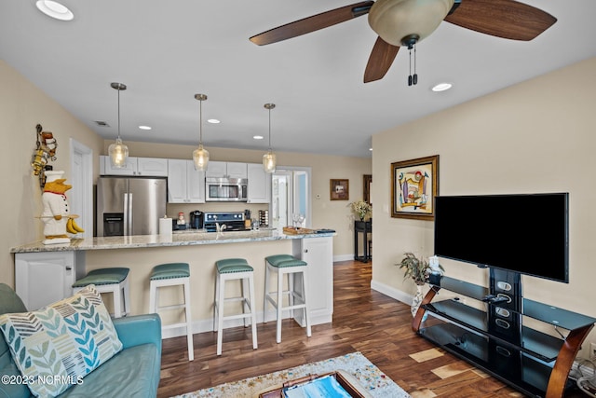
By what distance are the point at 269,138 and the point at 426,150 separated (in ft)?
7.75

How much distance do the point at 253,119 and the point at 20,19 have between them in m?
2.25

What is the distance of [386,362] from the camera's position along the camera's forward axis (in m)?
2.44

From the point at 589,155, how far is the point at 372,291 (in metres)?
2.93

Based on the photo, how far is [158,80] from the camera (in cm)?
243

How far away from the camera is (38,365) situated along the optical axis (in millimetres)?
1314

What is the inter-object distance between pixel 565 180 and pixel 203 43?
2886 millimetres

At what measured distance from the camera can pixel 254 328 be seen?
265cm

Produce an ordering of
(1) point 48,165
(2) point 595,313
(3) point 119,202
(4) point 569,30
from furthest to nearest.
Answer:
(3) point 119,202 > (1) point 48,165 > (2) point 595,313 > (4) point 569,30

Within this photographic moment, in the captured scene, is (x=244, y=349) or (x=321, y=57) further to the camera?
(x=244, y=349)

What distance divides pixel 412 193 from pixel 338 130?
4.48 ft

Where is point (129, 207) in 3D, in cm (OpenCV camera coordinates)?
(-253, 13, 431)

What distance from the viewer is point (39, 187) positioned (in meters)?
2.58

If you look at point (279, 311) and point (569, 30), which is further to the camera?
point (279, 311)

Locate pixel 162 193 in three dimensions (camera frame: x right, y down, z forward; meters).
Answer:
(-2.15, -0.09, 4.56)

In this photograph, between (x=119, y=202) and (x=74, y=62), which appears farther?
(x=119, y=202)

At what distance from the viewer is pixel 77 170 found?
3.90 metres

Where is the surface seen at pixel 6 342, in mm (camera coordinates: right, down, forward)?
(-1336, 657, 1312)

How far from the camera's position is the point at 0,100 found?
2041 mm

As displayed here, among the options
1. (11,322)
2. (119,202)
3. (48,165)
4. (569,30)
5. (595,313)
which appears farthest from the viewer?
(119,202)

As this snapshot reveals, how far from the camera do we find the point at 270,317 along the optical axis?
128 inches

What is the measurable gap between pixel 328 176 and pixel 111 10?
5188mm

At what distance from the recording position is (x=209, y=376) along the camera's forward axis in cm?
225
